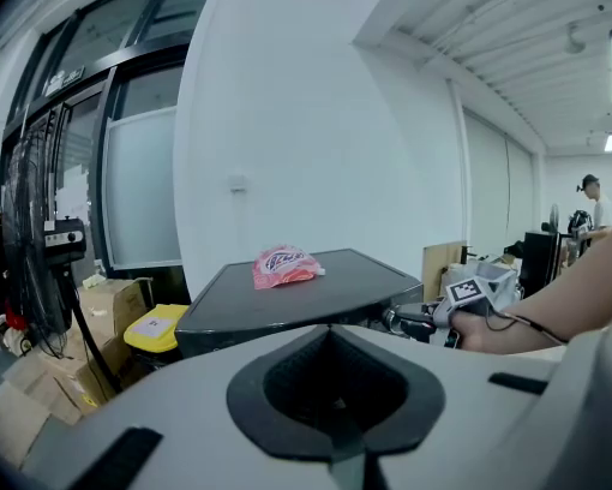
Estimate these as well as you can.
Q: which one closer to camera, the point at x=449, y=154 or the point at x=484, y=147? Answer in a sentence.
A: In the comparison between the point at x=449, y=154 and the point at x=484, y=147, the closer to the camera is the point at x=449, y=154.
Q: which one closer to camera, the point at x=493, y=241 or the point at x=449, y=227? Answer in a sentence.
A: In the comparison between the point at x=493, y=241 and the point at x=449, y=227, the closer to the camera is the point at x=449, y=227.
Q: which one closer to camera, the point at x=405, y=207 or the point at x=497, y=251? Answer in a sentence.
A: In the comparison between the point at x=405, y=207 and the point at x=497, y=251, the closer to the camera is the point at x=405, y=207.
Q: the depth at the point at x=322, y=73, in m? Answer in a sentence.
A: The estimated depth of the point at x=322, y=73 from the camera is 0.93 m.
Q: Please give distance of the point at x=405, y=207 from the point at x=449, y=227. (Unit: m) Answer in a sentence.
A: Measured point to point, the point at x=405, y=207 and the point at x=449, y=227 are 0.58 m apart.
Q: Estimate the distance that separates the point at x=322, y=73 and the point at x=493, y=241. (Unit: m) Answer in a sentence.
A: The distance separating the point at x=322, y=73 and the point at x=493, y=241 is roughly 3.04 m.
Q: How far is the point at x=449, y=154 from the point at x=497, y=251, in m? Answer in a sentence.
A: Measured in 3D, the distance from the point at x=449, y=154 to the point at x=497, y=251 is 2.06 m.
